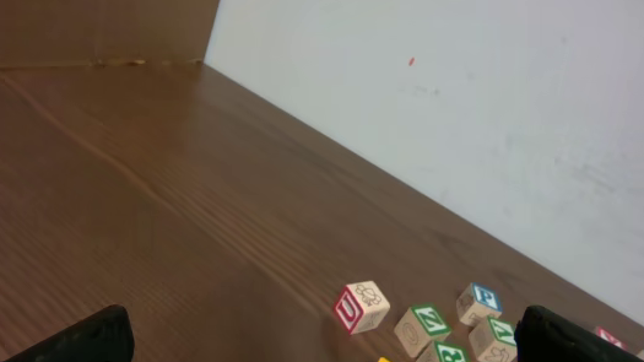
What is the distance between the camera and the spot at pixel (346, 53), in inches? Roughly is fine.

It's roughly 24 inches from the lens.

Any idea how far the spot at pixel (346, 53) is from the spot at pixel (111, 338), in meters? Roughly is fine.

Close to 0.59 meters.

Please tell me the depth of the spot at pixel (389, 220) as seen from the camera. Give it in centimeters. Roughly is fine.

The camera is 51 centimeters from the spot at pixel (389, 220).

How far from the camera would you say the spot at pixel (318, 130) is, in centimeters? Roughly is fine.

Looks like 67 centimeters.

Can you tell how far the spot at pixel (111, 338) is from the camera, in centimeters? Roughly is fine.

Roughly 9 centimeters.

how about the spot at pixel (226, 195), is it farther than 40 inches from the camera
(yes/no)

No.

